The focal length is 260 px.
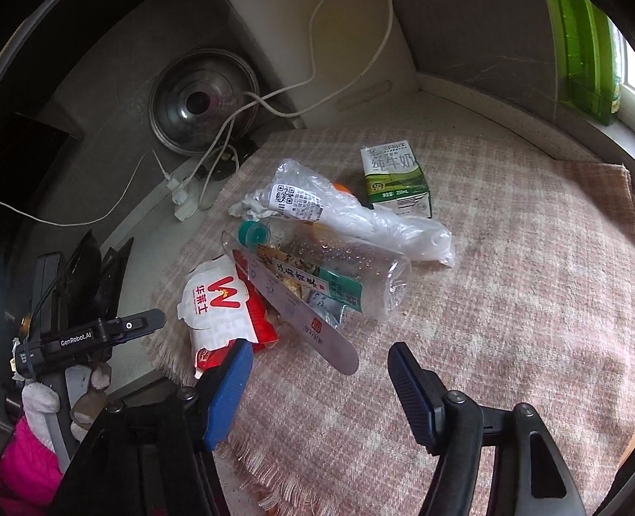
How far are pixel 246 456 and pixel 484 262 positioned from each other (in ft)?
0.930

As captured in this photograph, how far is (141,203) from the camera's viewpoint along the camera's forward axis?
2.214 feet

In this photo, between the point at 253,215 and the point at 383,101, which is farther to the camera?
the point at 383,101

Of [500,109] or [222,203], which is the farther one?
[222,203]

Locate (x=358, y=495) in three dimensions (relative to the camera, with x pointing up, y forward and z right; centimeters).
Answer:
(-17.3, 13.0, 3.0)

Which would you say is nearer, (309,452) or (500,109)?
(309,452)

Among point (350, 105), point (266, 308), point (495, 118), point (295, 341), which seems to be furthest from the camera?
point (350, 105)

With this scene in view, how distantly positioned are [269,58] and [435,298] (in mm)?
453

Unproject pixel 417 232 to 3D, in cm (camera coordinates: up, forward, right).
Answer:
(2.2, 20.2, 8.2)

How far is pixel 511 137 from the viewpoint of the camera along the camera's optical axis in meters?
0.289

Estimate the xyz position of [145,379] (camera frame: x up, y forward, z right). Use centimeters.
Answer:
(-19.9, 33.0, -29.1)

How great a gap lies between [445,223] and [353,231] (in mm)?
116

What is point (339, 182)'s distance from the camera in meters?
0.358

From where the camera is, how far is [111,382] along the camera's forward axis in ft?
1.144

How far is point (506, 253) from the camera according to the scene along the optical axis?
194 mm

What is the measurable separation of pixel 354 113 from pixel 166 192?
585 mm

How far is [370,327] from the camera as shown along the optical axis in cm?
21.3

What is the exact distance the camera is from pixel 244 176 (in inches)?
18.91

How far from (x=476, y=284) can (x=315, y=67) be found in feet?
1.435

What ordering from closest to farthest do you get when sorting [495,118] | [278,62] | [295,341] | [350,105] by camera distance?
[295,341]
[495,118]
[278,62]
[350,105]

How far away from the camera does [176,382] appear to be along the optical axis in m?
0.306

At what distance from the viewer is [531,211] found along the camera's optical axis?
0.670 feet

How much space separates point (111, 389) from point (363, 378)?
49.1 centimetres
